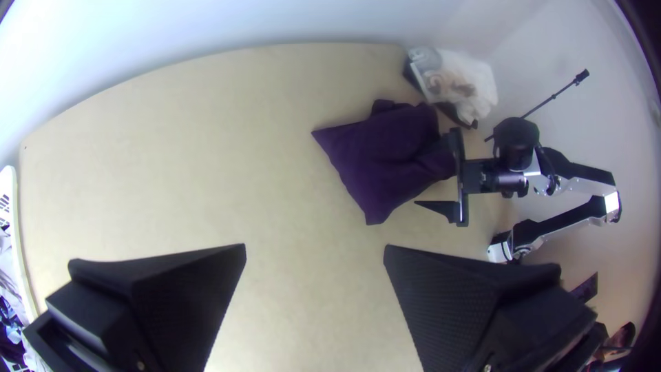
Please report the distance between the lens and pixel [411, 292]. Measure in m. 0.083 m.
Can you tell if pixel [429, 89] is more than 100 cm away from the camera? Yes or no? No.
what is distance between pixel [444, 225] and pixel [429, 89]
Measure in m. 0.362 m.
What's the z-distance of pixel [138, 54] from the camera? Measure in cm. 35.6 cm.
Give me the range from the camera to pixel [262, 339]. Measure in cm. 26.5 cm.
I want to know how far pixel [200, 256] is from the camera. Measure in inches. 2.8 in.
